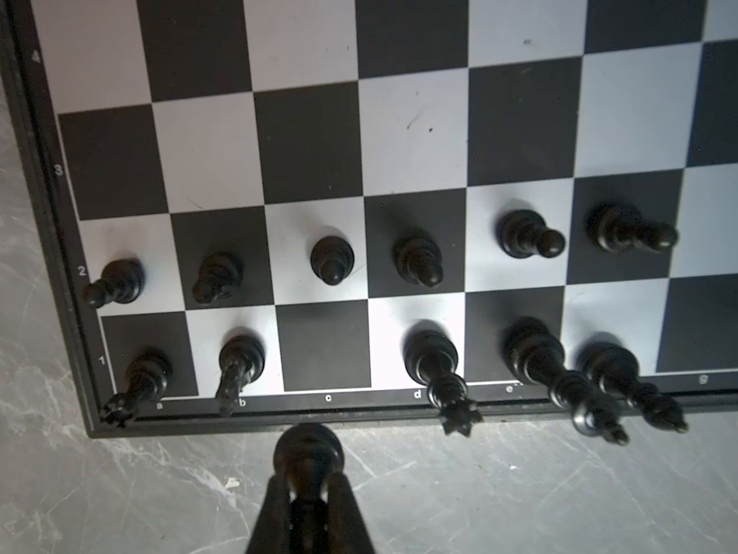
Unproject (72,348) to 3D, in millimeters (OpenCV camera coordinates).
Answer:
(-120, 27, 138)

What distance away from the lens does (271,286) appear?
14.2cm

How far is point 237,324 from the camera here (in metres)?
0.14

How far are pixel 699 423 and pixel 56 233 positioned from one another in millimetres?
284

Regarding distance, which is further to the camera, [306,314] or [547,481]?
[547,481]

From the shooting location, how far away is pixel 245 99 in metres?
0.13

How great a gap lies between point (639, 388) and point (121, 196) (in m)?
0.19

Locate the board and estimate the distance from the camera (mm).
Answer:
(415, 119), 134 mm

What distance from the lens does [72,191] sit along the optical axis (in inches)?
4.97

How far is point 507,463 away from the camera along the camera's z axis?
195 millimetres

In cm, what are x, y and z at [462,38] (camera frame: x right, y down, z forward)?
(2.9, -7.2, 13.0)

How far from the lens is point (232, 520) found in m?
0.19

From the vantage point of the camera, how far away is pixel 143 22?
11.7 cm

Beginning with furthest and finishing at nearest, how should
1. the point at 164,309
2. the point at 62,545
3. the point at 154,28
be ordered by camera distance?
the point at 62,545
the point at 164,309
the point at 154,28

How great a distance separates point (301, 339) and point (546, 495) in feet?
0.47

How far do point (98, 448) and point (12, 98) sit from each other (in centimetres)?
15.1

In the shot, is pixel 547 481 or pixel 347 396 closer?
pixel 347 396

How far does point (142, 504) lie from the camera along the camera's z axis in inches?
7.20
